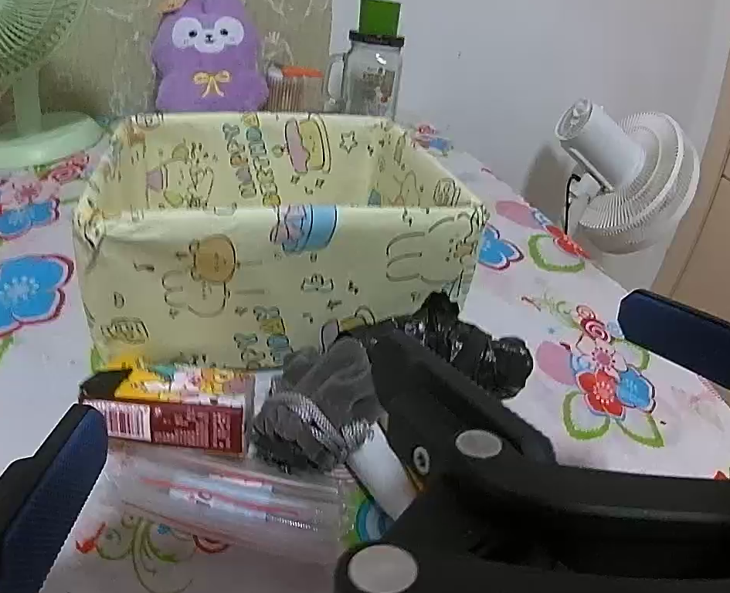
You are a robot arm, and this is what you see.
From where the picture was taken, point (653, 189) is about 683 mm away.
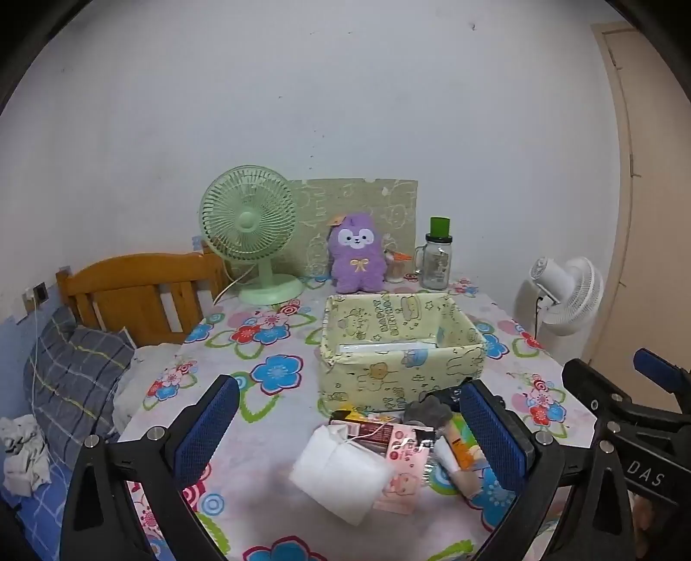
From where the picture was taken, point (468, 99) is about 580 mm away.
